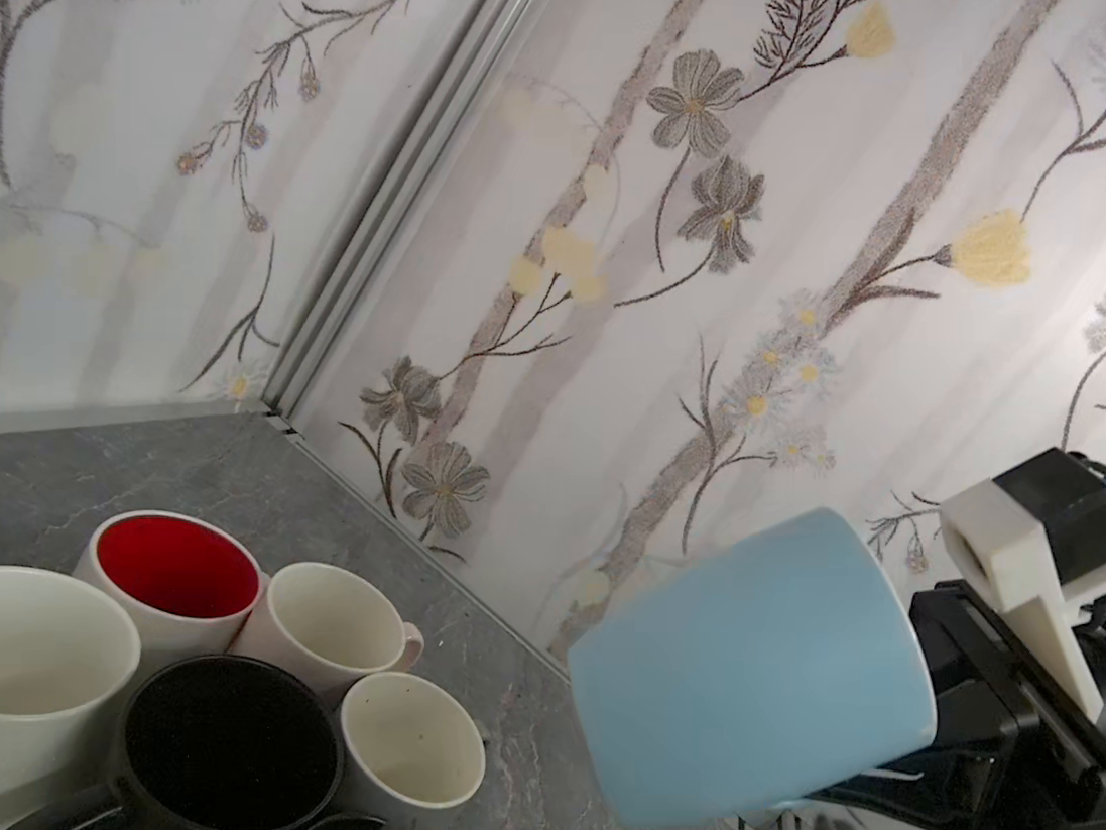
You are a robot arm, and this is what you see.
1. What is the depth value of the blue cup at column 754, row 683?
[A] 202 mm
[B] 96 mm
[A]
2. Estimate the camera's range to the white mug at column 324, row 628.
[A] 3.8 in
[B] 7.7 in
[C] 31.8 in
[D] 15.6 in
[D]
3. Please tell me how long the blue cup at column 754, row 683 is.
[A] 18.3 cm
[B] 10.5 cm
[B]
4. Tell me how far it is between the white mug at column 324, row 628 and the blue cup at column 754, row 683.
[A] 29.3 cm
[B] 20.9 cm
[A]
